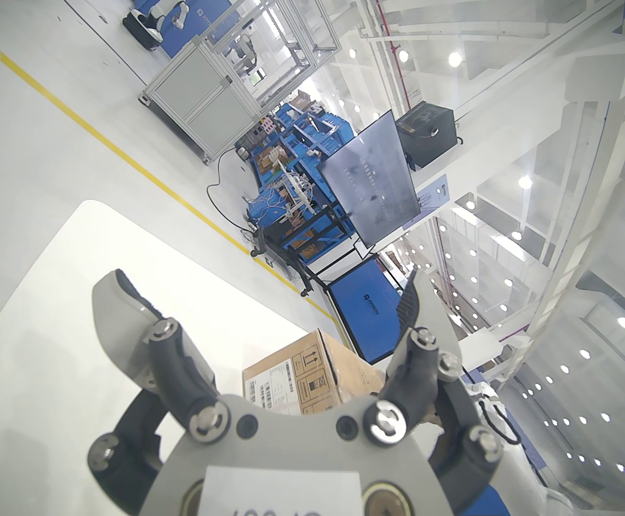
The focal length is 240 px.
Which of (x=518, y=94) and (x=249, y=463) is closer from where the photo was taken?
(x=249, y=463)

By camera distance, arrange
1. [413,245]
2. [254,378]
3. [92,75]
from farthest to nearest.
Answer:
[413,245], [92,75], [254,378]

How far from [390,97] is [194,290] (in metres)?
5.598

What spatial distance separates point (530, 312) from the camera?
485.0cm

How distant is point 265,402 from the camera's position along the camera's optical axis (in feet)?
1.149

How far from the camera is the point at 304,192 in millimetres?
3018

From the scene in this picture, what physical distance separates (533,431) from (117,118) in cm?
914.8

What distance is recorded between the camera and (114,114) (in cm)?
172.5

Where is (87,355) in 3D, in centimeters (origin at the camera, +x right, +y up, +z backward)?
(-21.7, -9.6, -22.7)

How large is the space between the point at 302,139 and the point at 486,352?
6278 mm

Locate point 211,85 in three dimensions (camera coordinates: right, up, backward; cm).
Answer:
(-94.9, 191.6, -245.2)

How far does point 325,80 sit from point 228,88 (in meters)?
3.861

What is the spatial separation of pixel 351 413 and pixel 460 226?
20.984 ft

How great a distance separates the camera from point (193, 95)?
2.453 meters

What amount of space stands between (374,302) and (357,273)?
62.4cm

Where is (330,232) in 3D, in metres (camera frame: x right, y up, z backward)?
(0.452, 0.410, -3.282)

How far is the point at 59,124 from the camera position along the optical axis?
119.5 cm

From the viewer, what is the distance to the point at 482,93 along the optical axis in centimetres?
323.9

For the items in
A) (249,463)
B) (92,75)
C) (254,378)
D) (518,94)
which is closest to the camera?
(249,463)

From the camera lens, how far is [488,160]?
3.183 metres

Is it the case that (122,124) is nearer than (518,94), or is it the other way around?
(122,124)

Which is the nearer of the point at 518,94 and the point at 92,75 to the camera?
the point at 92,75

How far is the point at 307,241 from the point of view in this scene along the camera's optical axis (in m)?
3.098
